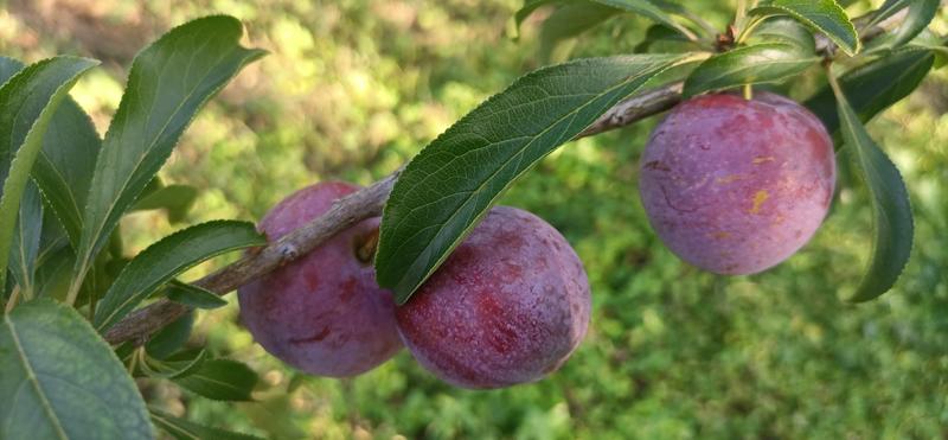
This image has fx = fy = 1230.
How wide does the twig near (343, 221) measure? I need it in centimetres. Maybe 0.6 cm.
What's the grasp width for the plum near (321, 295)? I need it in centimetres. Close to 4.6 cm.
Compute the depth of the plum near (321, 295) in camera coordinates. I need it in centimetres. Roughly 29.5 cm from the viewpoint.
